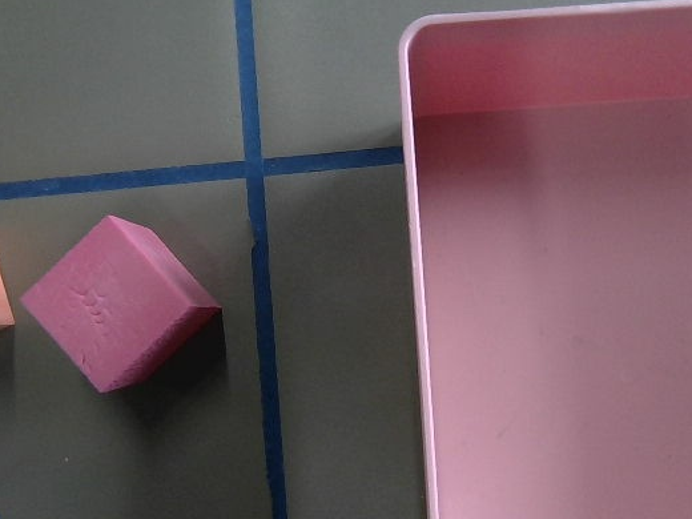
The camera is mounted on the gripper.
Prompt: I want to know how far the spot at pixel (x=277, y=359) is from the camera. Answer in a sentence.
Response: Measured from the camera, the spot at pixel (x=277, y=359) is 35.0 centimetres away.

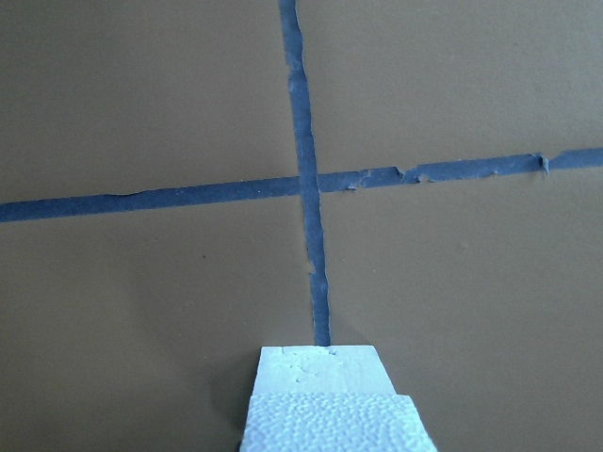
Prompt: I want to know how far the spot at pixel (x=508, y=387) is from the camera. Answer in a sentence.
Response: Measured from the camera, the spot at pixel (x=508, y=387) is 24.6 centimetres away.

